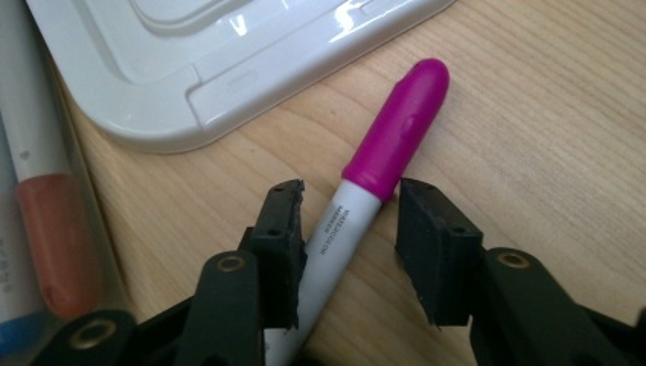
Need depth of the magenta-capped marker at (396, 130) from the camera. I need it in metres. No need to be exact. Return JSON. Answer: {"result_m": 0.09}
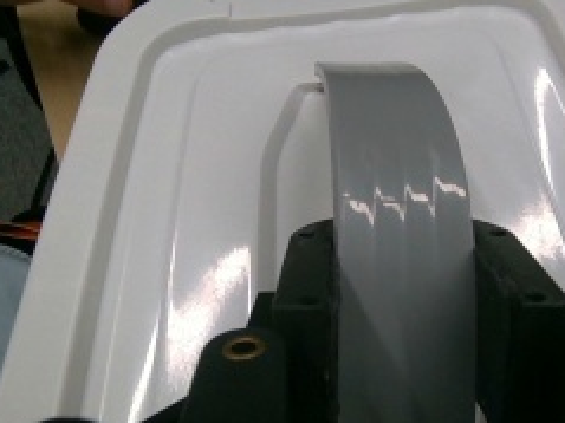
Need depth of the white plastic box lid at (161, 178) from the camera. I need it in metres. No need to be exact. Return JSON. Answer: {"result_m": 0.22}
